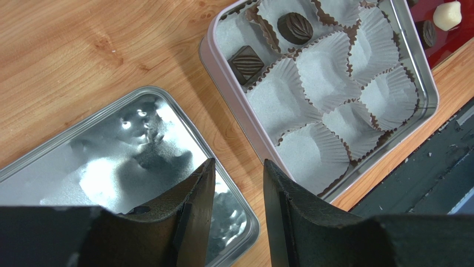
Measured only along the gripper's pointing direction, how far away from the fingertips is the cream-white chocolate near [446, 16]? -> 8.9 in
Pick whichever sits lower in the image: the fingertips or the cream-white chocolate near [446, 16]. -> the fingertips
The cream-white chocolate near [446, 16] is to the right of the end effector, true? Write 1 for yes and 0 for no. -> 1
